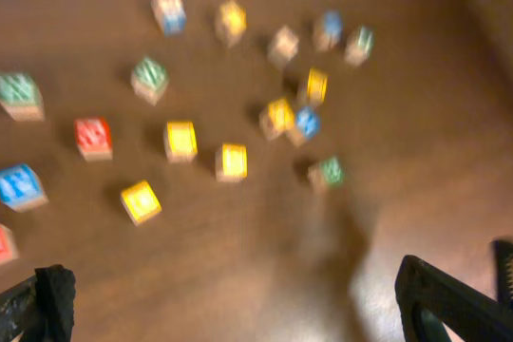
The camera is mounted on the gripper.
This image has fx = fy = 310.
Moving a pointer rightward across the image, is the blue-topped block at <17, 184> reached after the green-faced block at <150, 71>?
no
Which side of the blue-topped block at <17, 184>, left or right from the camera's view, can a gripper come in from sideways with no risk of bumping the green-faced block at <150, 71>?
left
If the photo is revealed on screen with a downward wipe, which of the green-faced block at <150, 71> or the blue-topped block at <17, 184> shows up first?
the green-faced block
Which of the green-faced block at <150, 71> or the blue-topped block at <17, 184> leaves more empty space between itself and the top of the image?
the blue-topped block
